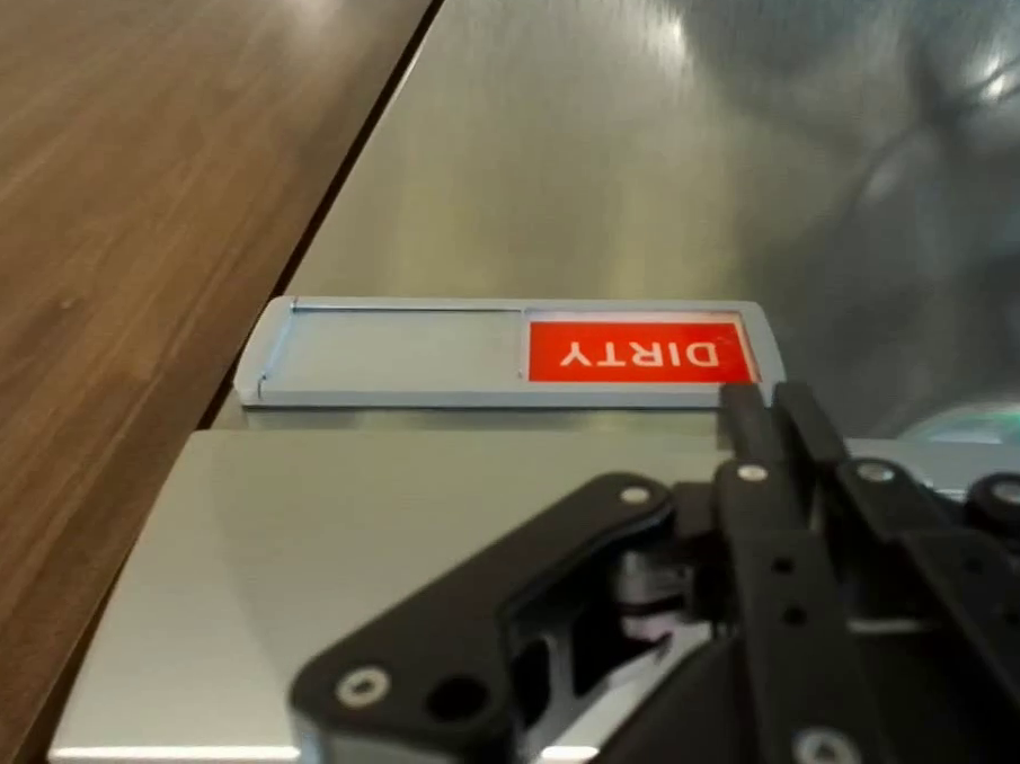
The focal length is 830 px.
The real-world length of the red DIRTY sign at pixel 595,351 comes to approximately 7.7cm.
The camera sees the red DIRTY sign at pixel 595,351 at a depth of 28.5cm.
